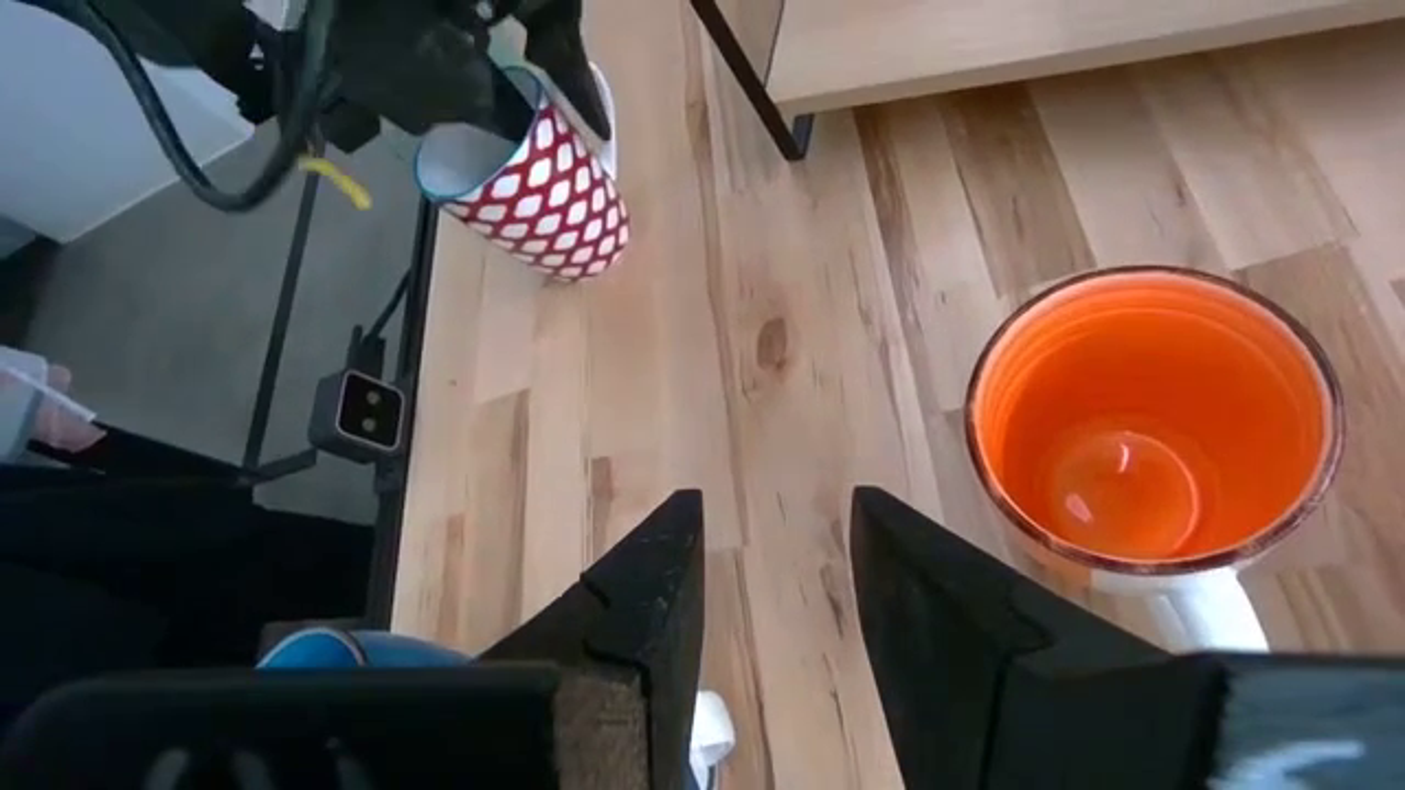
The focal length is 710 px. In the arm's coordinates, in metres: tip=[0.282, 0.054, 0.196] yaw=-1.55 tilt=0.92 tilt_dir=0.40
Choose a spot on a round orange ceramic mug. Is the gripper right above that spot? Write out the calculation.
Round orange ceramic mug: at (1153, 429)
Where the gripper would land: (979, 664)
Gap right in the picture ≈ 0.076 m
Gap up in the picture ≈ 0.072 m
Picture right, in the arm's axes = (cos(yaw), sin(yaw)) = (cos(-1.55), sin(-1.55)) = (0.021, -1.000)
Picture up, in the arm's axes = (-sin(yaw), cos(yaw)) = (1.000, 0.021)
Move = gap right × picture right + gap up × picture up = 0.076 × (0.021, -1.000) + 0.072 × (1.000, 0.021) = (0.074, -0.074) m
Target = tip + move = (0.282, 0.054) + (0.074, -0.074) = (0.356, -0.020) m
Distance to move = √(0.074² + (-0.074)²) = 0.105 m
Lined up (within 0.02 m)? 0.105 ≥ 0.02, so no
